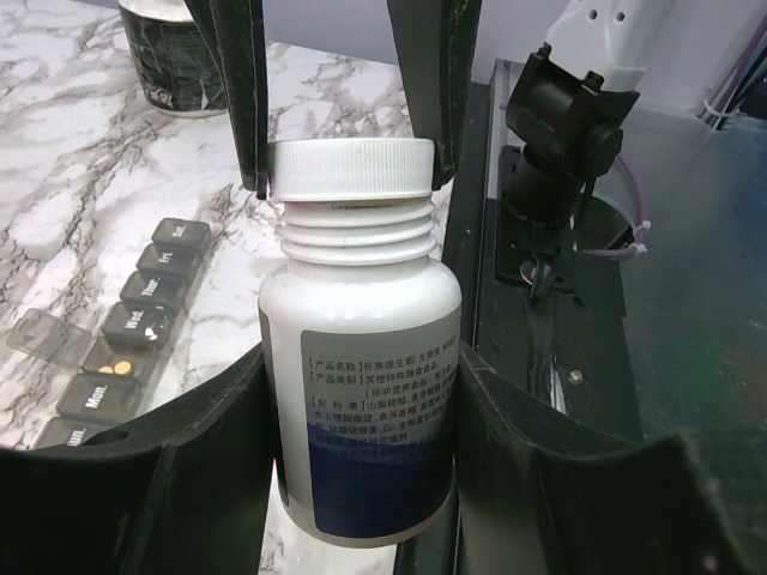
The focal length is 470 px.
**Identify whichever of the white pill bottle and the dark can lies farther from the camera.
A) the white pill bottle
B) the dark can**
B

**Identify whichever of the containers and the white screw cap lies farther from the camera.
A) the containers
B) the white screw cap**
A

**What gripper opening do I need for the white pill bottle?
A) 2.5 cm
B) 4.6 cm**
B

